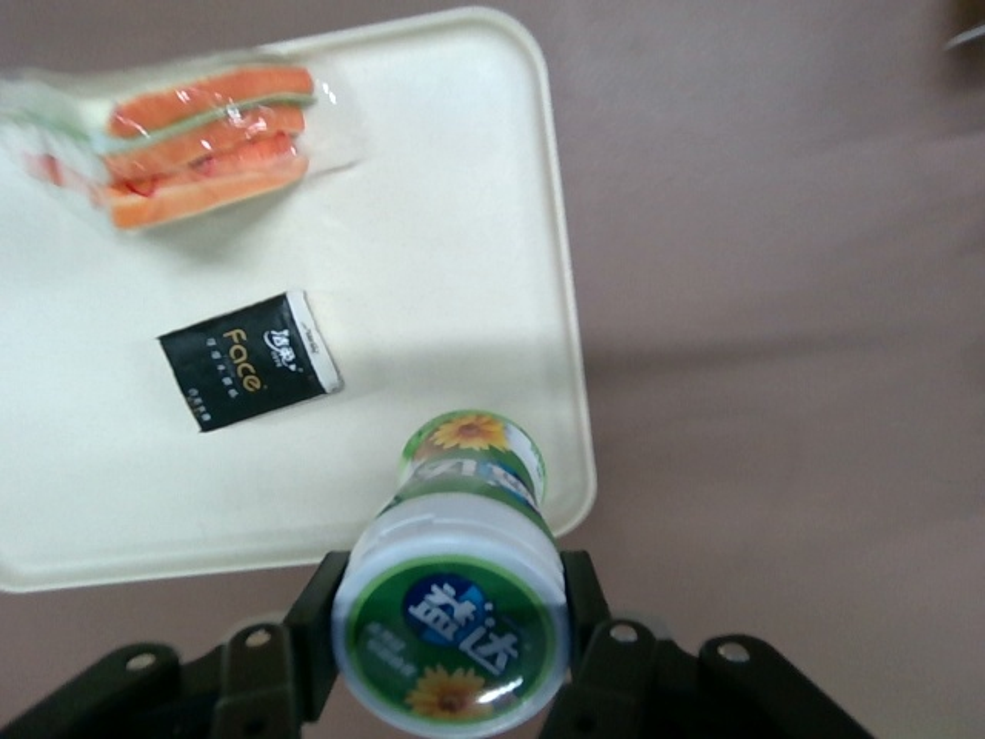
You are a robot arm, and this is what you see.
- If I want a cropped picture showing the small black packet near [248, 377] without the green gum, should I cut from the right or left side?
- Right
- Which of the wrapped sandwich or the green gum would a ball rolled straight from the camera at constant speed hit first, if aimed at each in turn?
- The green gum
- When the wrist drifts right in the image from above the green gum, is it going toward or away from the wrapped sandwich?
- Away from
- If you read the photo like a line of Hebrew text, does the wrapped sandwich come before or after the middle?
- After
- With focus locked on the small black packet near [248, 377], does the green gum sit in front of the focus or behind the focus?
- In front of the focus
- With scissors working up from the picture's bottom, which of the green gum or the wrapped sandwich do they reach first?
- The green gum
